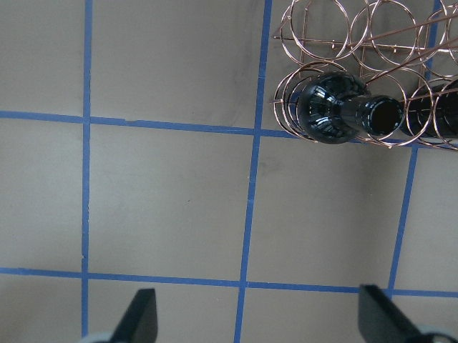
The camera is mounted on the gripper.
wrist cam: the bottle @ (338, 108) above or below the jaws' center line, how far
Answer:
That's 10.0 centimetres up, gripper frame.
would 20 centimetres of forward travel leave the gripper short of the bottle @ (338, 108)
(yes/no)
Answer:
no
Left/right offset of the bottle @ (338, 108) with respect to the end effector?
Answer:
Something like 8.1 centimetres right.
